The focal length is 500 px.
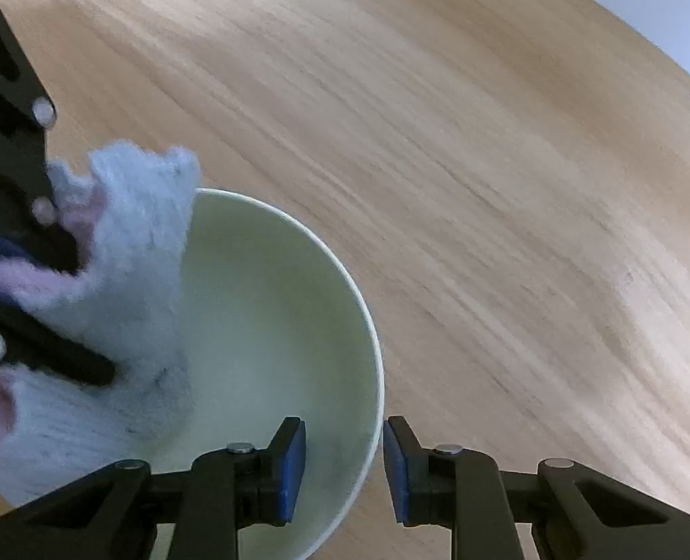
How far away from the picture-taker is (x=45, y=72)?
0.283 metres

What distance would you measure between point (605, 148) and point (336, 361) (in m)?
0.205

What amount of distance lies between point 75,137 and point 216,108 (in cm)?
8.8

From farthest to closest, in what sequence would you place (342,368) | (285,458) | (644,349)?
(644,349)
(342,368)
(285,458)

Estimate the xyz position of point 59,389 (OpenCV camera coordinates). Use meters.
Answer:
(-0.076, 0.028, 0.116)

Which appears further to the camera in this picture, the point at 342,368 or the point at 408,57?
the point at 408,57

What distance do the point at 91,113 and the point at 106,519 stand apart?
0.269m

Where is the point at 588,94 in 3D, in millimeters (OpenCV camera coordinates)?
(144, -114, 263)

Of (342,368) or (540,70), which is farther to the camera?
(540,70)

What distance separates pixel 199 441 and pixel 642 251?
0.737 feet

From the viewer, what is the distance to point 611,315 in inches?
8.55

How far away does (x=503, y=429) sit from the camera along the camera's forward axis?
7.93 inches

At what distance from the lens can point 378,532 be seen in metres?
0.188

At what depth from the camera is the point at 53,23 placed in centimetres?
30.2

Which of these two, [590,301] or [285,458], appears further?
[590,301]

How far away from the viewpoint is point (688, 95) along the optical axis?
0.267 m

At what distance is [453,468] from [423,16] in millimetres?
280

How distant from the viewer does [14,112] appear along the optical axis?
10.0 cm

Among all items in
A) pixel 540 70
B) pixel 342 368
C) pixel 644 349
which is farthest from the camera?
pixel 540 70

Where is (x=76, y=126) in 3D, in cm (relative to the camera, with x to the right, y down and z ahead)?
(-16.0, -9.5, 26.3)

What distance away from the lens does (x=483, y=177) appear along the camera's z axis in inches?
9.56

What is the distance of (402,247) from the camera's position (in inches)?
9.08

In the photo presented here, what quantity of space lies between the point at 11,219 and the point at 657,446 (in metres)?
0.262
